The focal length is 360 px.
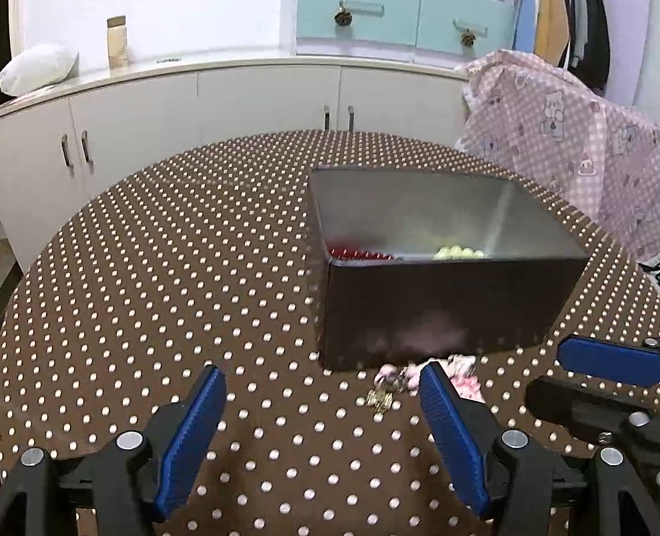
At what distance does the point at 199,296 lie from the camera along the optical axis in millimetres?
206

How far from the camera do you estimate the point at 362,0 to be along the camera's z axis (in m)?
0.813

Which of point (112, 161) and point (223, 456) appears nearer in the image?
point (223, 456)

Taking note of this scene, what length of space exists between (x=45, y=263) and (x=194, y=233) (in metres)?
0.129

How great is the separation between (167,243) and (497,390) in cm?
23.8

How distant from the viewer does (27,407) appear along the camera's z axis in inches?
5.03

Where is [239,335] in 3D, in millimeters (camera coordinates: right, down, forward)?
(-48, 36, 185)

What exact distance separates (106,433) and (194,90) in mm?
894

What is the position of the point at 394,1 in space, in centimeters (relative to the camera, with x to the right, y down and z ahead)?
(19.2, -78.4, 83.0)

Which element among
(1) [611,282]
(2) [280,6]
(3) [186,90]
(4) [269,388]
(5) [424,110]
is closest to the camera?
(4) [269,388]

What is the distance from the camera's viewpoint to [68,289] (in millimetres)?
199

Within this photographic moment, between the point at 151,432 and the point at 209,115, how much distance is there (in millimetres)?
935

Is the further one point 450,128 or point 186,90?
point 450,128

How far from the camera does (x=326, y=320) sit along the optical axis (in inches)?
5.90

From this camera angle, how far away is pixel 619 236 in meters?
0.786

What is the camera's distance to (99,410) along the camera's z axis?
13.7 cm

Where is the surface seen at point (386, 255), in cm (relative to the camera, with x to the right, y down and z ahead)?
(3.9, -0.9, 24.6)

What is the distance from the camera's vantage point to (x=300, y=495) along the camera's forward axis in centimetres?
12.0

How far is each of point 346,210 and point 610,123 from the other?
31.21 inches

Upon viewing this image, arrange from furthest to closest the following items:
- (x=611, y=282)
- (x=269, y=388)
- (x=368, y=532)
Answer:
(x=611, y=282) → (x=269, y=388) → (x=368, y=532)

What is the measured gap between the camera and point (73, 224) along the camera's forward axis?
10.35 inches

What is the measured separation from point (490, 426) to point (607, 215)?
96.1cm
